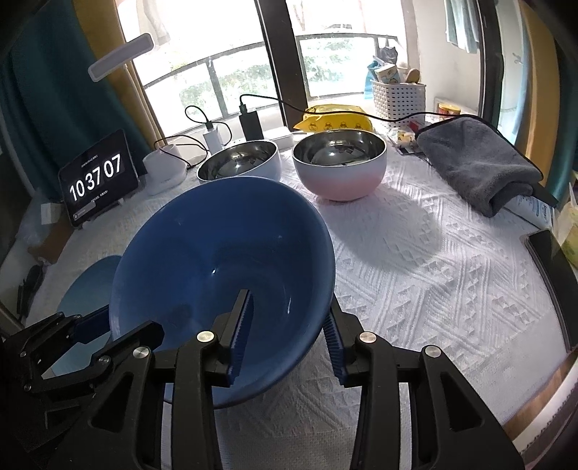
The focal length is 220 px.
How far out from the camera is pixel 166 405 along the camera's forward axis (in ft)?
0.44

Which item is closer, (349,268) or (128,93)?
(349,268)

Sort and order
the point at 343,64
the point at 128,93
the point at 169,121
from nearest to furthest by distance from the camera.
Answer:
the point at 128,93 → the point at 343,64 → the point at 169,121

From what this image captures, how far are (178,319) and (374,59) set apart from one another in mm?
572

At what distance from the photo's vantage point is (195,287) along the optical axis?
191 millimetres

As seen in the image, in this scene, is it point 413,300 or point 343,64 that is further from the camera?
point 343,64

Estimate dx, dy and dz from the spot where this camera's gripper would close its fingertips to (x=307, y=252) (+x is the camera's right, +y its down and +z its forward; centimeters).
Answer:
(1.2, -2.6, 1.4)

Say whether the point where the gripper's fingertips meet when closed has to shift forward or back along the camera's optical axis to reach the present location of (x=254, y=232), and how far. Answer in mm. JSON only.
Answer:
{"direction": "forward", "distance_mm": 57}

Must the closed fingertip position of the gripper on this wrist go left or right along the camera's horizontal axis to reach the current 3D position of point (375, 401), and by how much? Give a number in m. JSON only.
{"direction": "right", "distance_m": 0.024}

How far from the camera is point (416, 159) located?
1.038ft

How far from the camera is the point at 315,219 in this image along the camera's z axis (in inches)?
5.25

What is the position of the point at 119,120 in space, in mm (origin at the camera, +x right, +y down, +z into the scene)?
(-402, -277, 367)

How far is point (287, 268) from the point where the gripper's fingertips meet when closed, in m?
0.04

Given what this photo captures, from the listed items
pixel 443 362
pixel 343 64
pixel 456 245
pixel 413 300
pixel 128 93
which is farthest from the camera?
pixel 343 64

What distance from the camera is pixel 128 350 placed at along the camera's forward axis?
0.09 metres

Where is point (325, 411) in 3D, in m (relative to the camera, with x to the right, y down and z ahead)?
(0.028, 0.126, 0.121)

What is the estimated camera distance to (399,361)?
66 mm

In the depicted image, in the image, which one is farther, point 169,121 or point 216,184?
point 169,121

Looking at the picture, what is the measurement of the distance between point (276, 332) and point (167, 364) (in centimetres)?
9.9

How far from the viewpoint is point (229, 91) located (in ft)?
5.19

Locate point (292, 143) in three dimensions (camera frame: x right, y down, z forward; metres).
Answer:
(0.012, -0.191, 0.433)

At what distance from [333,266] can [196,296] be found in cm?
13.7

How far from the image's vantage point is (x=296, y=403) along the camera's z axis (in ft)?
0.43

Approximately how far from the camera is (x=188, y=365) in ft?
0.20

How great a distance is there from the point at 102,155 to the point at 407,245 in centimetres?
64.6

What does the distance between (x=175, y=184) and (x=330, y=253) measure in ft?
1.38

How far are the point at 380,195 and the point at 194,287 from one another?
246mm
